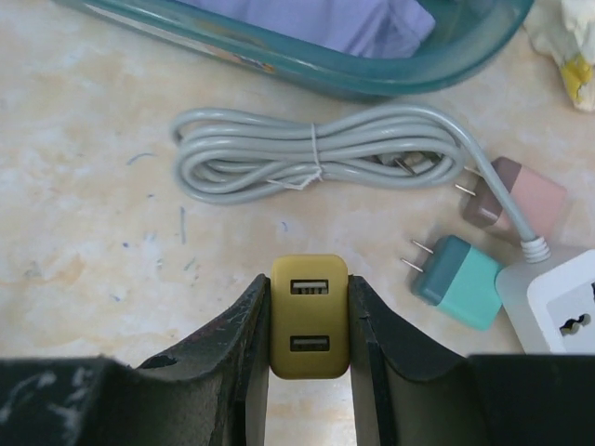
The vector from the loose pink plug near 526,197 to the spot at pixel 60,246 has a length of 29 centimeters.
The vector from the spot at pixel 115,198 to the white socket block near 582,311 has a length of 28 centimeters.
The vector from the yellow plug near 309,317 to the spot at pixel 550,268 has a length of 14 centimeters.
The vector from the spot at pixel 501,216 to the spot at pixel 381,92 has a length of 10 centimeters.
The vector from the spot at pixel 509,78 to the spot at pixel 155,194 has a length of 25 centimeters.
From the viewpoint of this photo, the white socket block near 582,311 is 19 centimeters away.
